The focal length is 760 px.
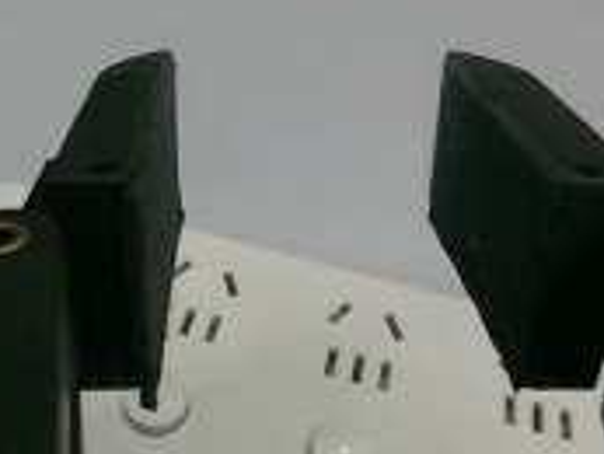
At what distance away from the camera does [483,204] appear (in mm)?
99

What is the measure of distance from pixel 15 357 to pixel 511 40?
32.5 cm

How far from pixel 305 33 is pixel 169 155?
9.52 inches

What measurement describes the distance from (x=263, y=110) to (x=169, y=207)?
0.638 feet

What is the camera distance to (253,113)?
0.293m

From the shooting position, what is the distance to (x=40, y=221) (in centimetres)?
7.7

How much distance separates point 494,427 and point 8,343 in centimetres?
14.4

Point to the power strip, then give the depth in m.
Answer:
[354,427], 0.177 m

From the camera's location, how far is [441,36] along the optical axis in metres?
0.345

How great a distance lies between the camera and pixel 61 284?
0.228 feet

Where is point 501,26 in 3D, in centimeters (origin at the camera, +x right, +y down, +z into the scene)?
(9.4, -9.5, 35.6)

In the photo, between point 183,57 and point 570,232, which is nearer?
point 570,232

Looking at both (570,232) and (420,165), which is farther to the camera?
(420,165)

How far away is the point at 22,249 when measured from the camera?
0.239ft

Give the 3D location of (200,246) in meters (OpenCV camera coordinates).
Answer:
(-0.028, 0.005, 0.209)

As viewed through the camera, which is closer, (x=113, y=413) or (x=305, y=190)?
(x=113, y=413)

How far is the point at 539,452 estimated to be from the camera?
18.1 centimetres

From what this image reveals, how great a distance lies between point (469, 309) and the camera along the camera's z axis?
0.206 metres
